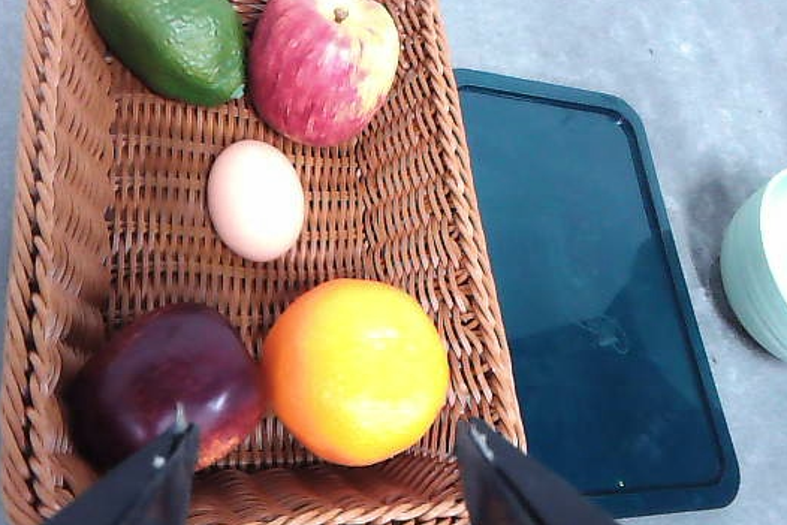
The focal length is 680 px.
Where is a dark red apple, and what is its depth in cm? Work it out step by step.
Location: (180, 353)
Edge pixels: (81, 450), (243, 347)
Size in pixels = sqrt((243 - 81)^2 + (450 - 347)^2) = 192 px
Actual size: about 6.9 cm
Depth = focal length * actual size / size in pixels = 680 * 6.9 / 192 = 24.4 cm
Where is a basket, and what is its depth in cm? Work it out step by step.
Location: (115, 241)
Edge pixels: (12, 245), (484, 245)
Size in pixels = 484 - 12 = 472 px
Actual size: about 19.5 cm
Depth = focal length * actual size / size in pixels = 680 * 19.5 / 472 = 28.1 cm
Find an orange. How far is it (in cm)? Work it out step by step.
Location: (355, 356)
Edge pixels: (291, 305), (421, 435)
Size in pixels = sqrt((421 - 291)^2 + (435 - 305)^2) = 184 px
Actual size: about 7.3 cm
Depth = focal length * actual size / size in pixels = 680 * 7.3 / 184 = 27.0 cm
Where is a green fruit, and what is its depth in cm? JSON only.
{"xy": [162, 17], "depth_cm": 29.7}
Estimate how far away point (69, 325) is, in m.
0.253
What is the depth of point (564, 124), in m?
0.453
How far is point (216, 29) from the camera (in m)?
0.306
